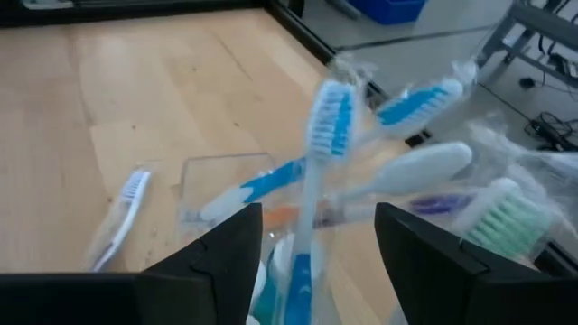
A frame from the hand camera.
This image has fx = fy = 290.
Input: Range to the surface at (339, 241)? Use a full sentence.
Output: The surface at (339, 241) sits 24.1 cm from the camera.
Input: How far does the surface at (217, 304) lie from the point of view of this shot? Use a full sentence.
Output: The camera sees the surface at (217, 304) at a depth of 6.1 cm.
Input: Between the surface at (116, 88) and the surface at (237, 274), which is nearer the lens? Use a full sentence.
Output: Comparing how far the surface at (237, 274) and the surface at (116, 88) are from the camera, the nearer is the surface at (237, 274).
Input: Give me the range from the camera to the surface at (203, 155). Use a full sentence.
Output: The surface at (203, 155) sits 27.7 cm from the camera.
Input: What's the range from the camera to the surface at (185, 187)? Use a full sentence.
Output: The range from the camera to the surface at (185, 187) is 25.2 cm.
